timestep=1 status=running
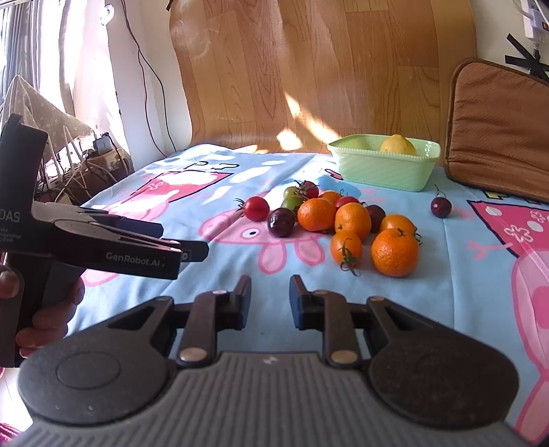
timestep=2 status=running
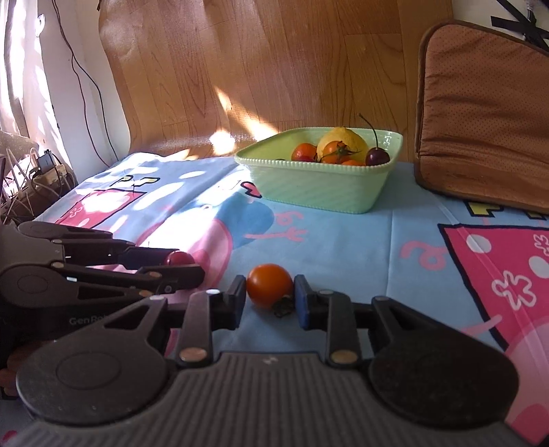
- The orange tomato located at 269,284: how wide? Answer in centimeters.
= 2.5
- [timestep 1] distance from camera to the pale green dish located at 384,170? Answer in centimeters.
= 31.9
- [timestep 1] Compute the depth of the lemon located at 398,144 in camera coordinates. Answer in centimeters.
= 35.9
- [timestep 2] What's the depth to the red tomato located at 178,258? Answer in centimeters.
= 18.2
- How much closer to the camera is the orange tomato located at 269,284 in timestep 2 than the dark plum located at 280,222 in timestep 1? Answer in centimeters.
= 12.1
